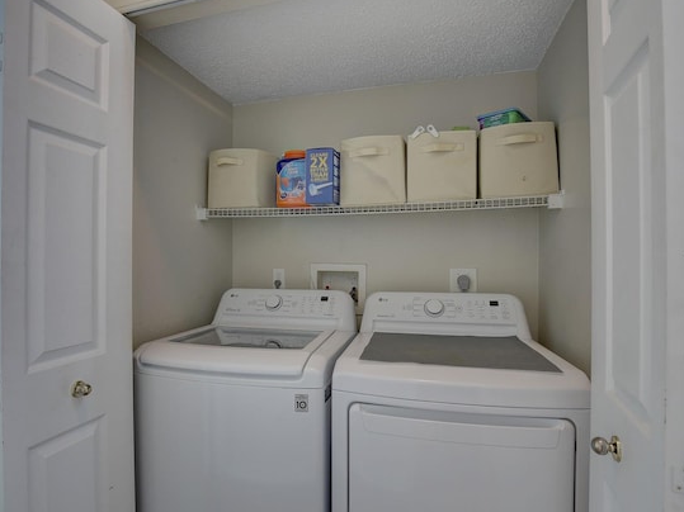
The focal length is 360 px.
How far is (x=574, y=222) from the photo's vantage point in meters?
1.41

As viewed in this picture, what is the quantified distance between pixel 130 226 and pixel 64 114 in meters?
0.40

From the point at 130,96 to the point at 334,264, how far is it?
127 cm

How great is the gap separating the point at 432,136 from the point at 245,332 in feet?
4.22

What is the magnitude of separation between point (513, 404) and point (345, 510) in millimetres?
646

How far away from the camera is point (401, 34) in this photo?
5.18 feet

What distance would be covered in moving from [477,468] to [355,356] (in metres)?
0.49

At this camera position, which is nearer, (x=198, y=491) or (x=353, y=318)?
(x=198, y=491)

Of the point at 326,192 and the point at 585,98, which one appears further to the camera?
the point at 326,192

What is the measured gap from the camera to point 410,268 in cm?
203

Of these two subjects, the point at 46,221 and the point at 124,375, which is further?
the point at 124,375

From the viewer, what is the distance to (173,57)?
1.72 m

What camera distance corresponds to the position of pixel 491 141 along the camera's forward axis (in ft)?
5.29

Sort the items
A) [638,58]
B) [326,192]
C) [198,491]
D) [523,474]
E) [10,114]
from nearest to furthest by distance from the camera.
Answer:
[638,58], [10,114], [523,474], [198,491], [326,192]

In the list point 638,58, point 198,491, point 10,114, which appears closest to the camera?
point 638,58

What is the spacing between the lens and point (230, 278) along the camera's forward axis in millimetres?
2245

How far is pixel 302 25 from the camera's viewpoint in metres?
1.50

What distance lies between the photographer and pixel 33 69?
935 millimetres

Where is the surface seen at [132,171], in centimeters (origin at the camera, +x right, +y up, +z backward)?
(-81, 32, -135)

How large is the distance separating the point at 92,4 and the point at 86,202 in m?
0.63

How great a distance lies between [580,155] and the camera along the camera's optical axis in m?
1.35

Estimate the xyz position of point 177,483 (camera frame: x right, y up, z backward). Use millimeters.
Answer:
(-618, -850, -1327)

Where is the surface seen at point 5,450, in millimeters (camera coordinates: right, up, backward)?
(-861, -498, -885)
